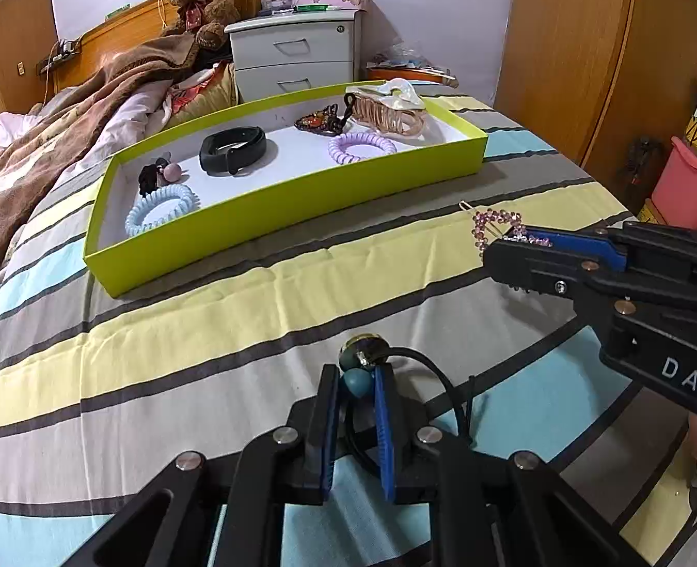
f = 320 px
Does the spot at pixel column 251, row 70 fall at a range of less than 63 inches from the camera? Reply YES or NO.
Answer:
YES
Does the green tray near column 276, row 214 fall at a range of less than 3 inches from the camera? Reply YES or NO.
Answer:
NO
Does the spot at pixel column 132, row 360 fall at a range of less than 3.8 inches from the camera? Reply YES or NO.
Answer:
NO
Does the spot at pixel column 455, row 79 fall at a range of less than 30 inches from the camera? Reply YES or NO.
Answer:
NO
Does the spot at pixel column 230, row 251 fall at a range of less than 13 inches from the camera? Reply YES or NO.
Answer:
YES
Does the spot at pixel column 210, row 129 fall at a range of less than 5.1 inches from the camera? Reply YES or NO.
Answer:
NO
